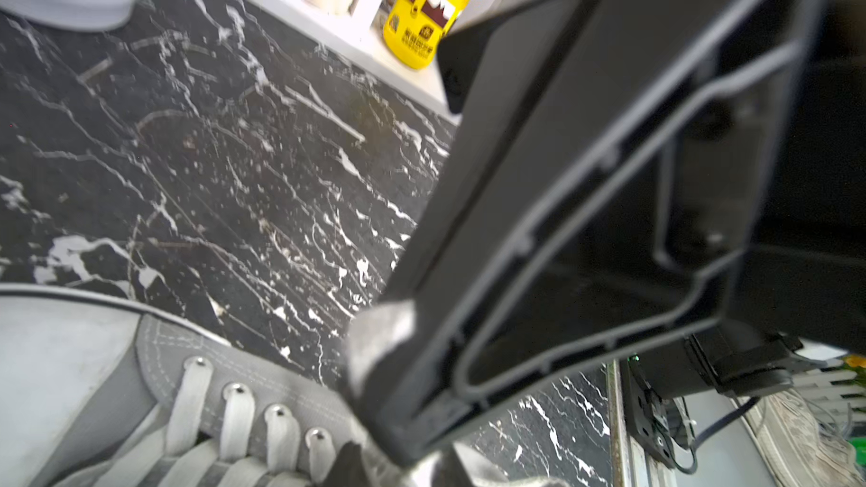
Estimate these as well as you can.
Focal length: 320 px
Q: Give the depth of the yellow can near (418, 22) relative to the camera. (Unit: millimeters)
A: 368 millimetres.
Q: What vertical correction in the tool frame aligns the tool tip with the yellow can near (418, 22)? (Unit: millimeters)
A: 168 millimetres up.
Q: To get my fingers lined up with the yellow can near (418, 22), which way and how far do I move sideways? (Unit: millimeters)
A: 21 millimetres right.
